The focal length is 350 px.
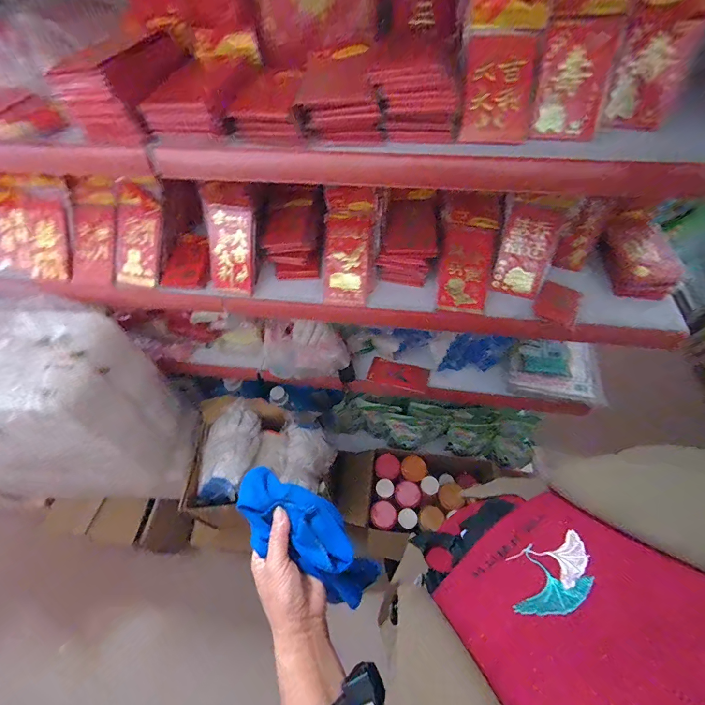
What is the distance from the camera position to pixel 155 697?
96.6cm

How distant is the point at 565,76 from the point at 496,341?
504 mm

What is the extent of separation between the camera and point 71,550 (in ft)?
3.66

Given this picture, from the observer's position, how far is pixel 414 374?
0.97 m

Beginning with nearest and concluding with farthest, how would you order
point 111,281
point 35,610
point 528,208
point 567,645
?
point 567,645
point 528,208
point 111,281
point 35,610

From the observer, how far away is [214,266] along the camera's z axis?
0.71 meters

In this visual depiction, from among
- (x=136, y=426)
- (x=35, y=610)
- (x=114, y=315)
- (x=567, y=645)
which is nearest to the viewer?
(x=567, y=645)

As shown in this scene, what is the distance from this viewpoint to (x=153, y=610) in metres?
1.07

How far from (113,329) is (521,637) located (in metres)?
0.83

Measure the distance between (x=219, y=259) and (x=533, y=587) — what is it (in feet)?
2.28

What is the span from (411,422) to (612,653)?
93.2cm

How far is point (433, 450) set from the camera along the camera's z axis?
3.974 ft

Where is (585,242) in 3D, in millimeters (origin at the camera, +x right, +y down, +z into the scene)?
(458, -217, 689)

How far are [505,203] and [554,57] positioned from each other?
0.26 meters

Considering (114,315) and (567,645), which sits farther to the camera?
(114,315)

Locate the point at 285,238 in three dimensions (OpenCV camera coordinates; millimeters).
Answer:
(-139, -236, 724)

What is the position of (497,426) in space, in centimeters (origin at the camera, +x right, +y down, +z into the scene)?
(45.0, 22.8, 108.5)

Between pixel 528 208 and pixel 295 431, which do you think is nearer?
pixel 528 208

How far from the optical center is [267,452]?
90.5 cm

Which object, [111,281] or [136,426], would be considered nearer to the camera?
[111,281]

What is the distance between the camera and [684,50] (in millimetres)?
530

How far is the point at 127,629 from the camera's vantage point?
1.06 metres

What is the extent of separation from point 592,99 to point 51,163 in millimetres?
920
